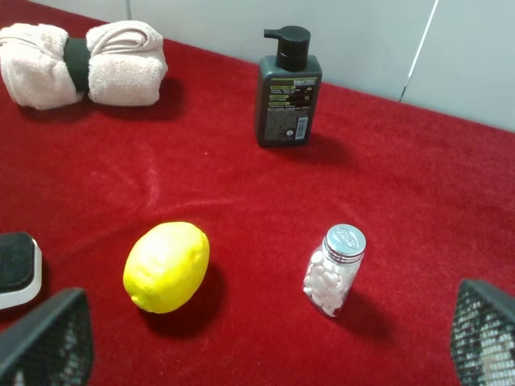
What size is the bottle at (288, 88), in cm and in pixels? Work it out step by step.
Physical size ~ 13.6 cm
Edges: (283, 146), (294, 26)
Size in pixels = sqrt((294 - 283)**2 + (146 - 26)**2) = 121 px
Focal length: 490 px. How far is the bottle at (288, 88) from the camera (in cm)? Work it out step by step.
Distance = focal length * physical size / size in pixels = 490 * 13.6 / 121 = 55.1 cm
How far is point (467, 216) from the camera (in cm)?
52.4
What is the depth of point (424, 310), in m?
0.438
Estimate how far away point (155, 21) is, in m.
0.726
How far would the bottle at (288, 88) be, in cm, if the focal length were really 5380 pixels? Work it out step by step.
Distance = focal length * physical size / size in pixels = 5380 * 13.6 / 121 = 604.7 cm
